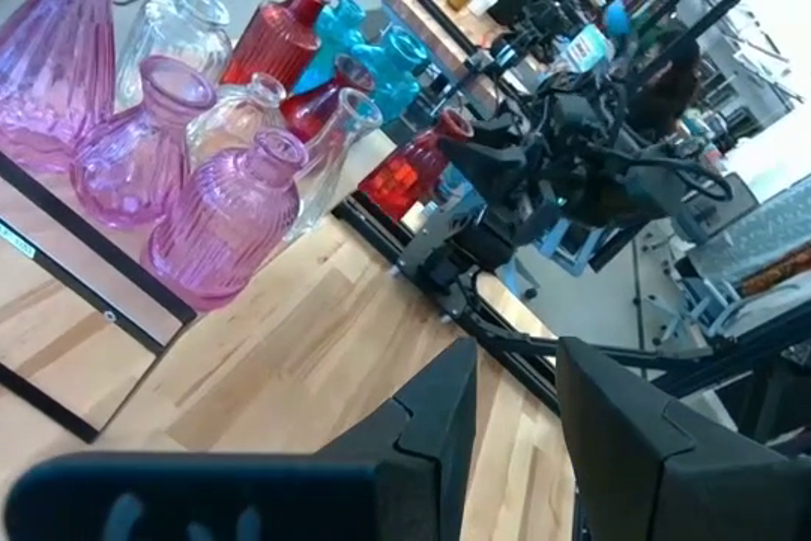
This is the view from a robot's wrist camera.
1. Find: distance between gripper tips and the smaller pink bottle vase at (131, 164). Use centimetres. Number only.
28.3
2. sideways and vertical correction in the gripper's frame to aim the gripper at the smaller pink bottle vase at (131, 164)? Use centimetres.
left 21.2, up 2.0
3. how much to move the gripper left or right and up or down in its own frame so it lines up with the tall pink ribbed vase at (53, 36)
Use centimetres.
left 23.3, up 8.6
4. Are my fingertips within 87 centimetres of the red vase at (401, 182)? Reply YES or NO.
YES.
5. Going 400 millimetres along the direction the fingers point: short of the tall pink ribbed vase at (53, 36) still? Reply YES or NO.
NO.
